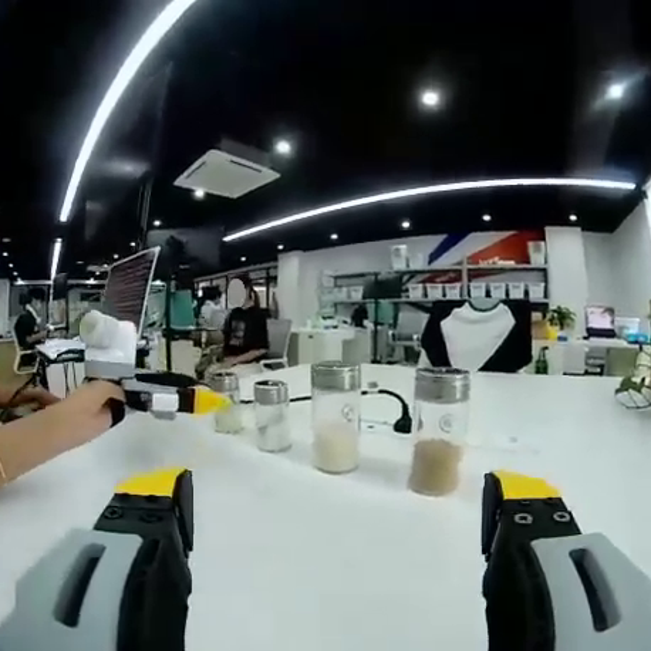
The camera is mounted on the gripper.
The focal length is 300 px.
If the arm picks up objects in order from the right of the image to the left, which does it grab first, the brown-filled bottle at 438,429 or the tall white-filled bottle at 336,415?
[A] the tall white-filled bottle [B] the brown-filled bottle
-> [B] the brown-filled bottle
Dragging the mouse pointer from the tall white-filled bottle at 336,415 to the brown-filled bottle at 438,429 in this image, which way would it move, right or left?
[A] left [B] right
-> [B] right
